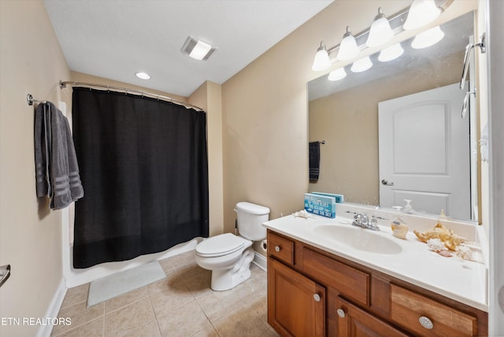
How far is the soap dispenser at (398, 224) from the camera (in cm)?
95.7
